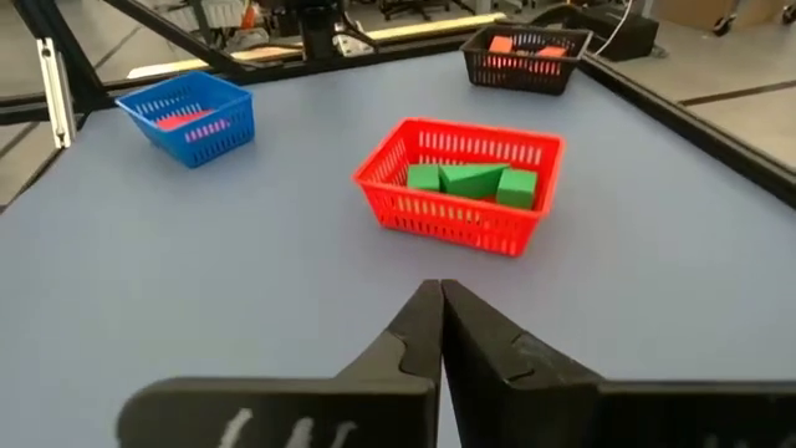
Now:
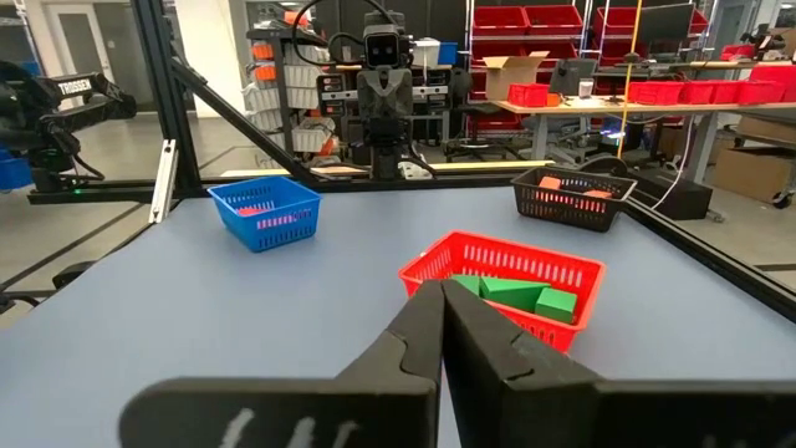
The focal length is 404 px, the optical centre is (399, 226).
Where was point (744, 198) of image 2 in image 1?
[688, 29]
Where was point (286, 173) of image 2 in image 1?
[204, 65]
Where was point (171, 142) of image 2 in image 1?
[46, 42]
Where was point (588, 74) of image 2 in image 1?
out of view
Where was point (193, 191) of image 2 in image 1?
[98, 101]
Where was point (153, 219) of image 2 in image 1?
[60, 143]
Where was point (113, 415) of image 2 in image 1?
[83, 372]
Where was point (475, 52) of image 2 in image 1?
out of view
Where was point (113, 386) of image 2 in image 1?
[73, 343]
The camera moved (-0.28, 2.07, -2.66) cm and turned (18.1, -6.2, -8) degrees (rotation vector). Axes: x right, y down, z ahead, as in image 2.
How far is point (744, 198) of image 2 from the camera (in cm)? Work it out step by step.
Same point in image 1: (688, 29)
Lens distortion: small
Without the rotation = (688, 29) rotated by (-18.1, 6.2, 8) degrees = (748, 203)
Shift in y = 203 − 198 = 5 px, too small to triangulate
Depth by eye ≈ 296.0 cm
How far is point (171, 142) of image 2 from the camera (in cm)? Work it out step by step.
Same point in image 1: (46, 42)
Lens distortion: small
Without the rotation = (46, 42) rotated by (-18.1, 6.2, 8) degrees = (160, 153)
Shift in x = 160 − 171 = -11 px
Pixels from centre = 160 − 399 = -239 px
Depth = (focal length × move right − pixels from centre × move ahead) ÷ shift = (404 × (-0.28) − (-239) × (-2.66)) ÷ (-11) = (-113.12 − 635.74) ÷ (-11) = -748.86 ÷ (-11) = 68.1 cm
